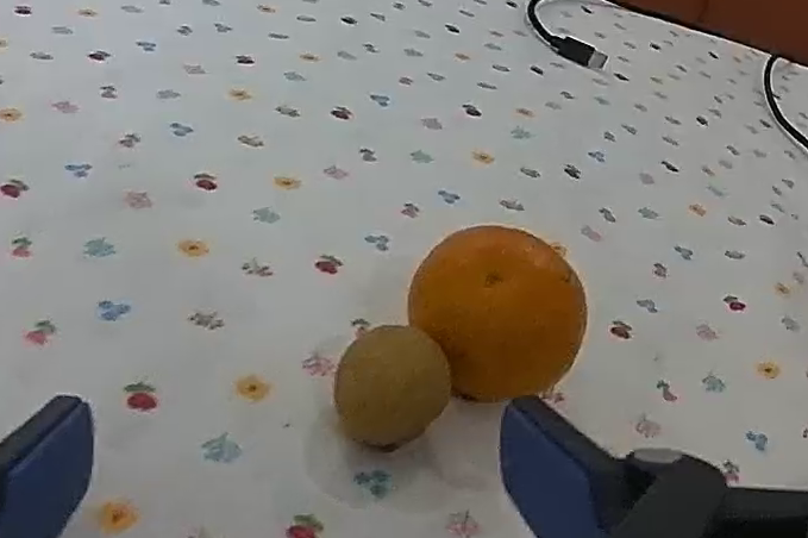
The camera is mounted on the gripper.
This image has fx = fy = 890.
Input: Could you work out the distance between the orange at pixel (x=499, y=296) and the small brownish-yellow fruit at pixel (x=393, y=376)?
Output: Around 3.1 centimeters, point to point.
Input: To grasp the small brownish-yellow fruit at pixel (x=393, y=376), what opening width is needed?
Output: It measures about 2.7 centimeters.
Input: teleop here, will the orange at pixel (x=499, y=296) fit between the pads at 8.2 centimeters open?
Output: yes
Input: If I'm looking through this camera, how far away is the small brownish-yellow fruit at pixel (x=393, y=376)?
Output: Close to 18.2 centimeters.
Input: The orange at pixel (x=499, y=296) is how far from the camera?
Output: Roughly 19.3 centimeters.
